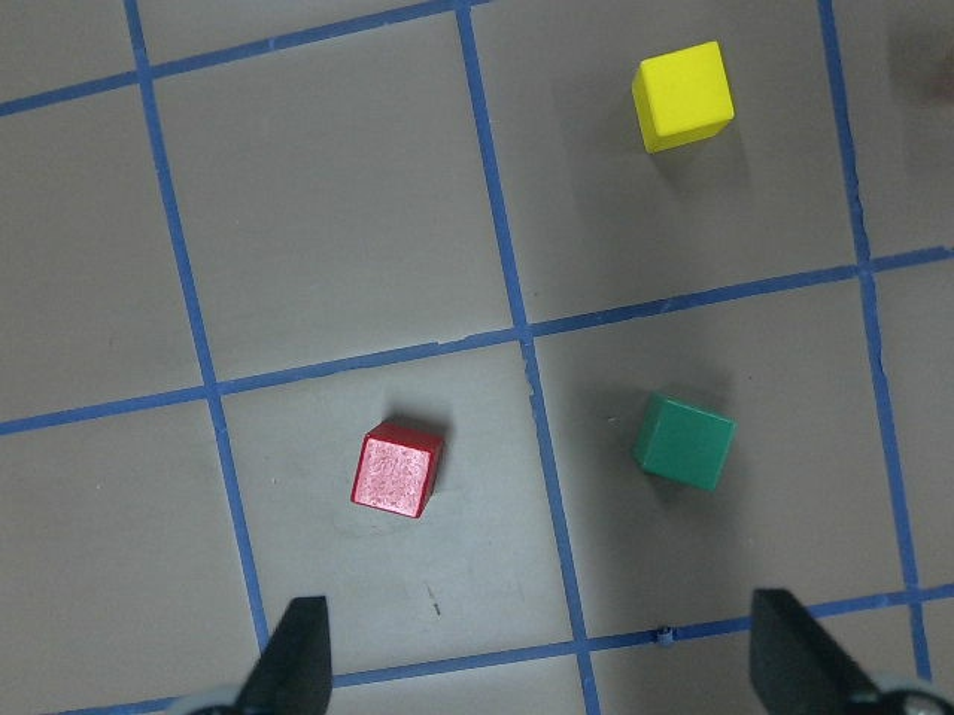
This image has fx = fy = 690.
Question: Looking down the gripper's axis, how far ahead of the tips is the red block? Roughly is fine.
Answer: 12 inches

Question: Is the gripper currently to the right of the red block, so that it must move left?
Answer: yes

